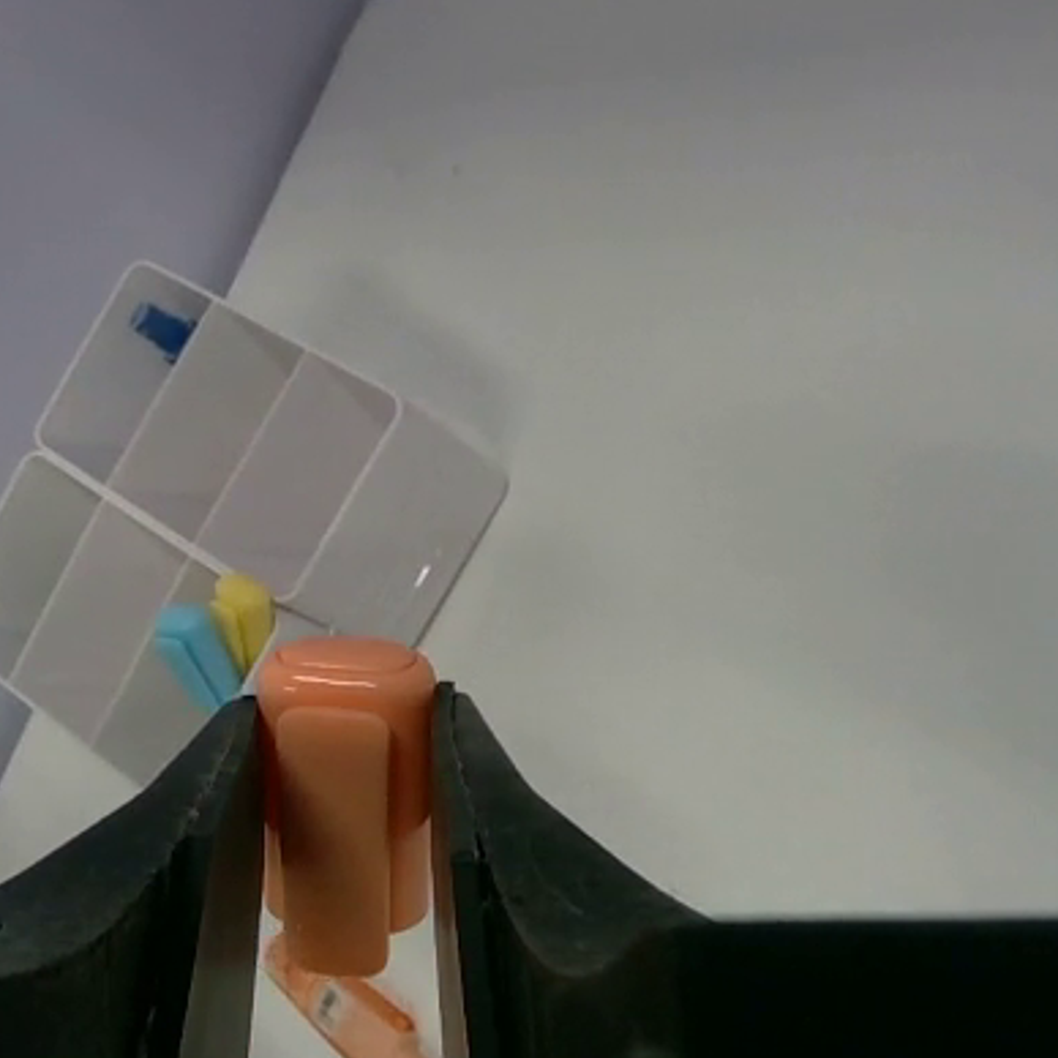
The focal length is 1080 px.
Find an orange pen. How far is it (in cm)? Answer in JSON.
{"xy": [344, 704], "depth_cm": 13.6}
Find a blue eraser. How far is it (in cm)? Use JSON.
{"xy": [170, 331], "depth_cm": 46.6}
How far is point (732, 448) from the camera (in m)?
0.381
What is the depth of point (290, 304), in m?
0.646
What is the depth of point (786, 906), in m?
0.311
